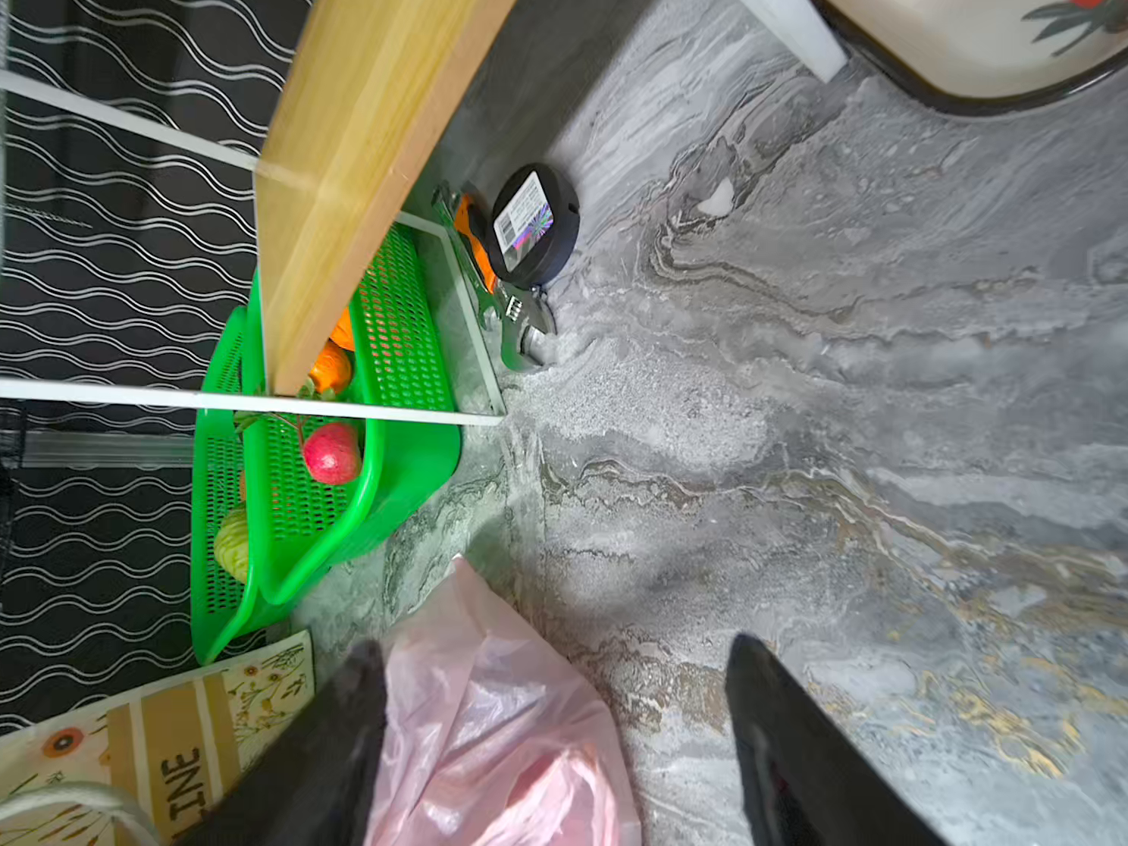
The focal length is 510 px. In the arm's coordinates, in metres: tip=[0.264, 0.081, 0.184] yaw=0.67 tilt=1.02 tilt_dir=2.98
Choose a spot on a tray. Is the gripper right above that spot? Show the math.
Tray: pixel (990, 39)
Going straight down, the gripper lands at: (861, 571)
Offset right in the image ≈ 0.070 m
Offset up in the image ≈ 0.186 m
Image right, in the arm's axes = (cos(yaw), sin(yaw)) = (cos(0.67), sin(0.67)) = (0.784, 0.621)
Image up, in the arm's axes = (-sin(yaw), cos(yaw)) = (-0.621, 0.784)
Move = offset right × image right + offset up × image up = 0.070 × (0.784, 0.621) + 0.186 × (-0.621, 0.784) = (-0.061, 0.189) m
Target = tip + move = (0.264, 0.081) + (-0.061, 0.189) = (0.203, 0.270) m
Length of the move = √((-0.061)² + 0.189²) = 0.199 m
Lined up (within 0.02 m)? 0.199 ≥ 0.02, so no
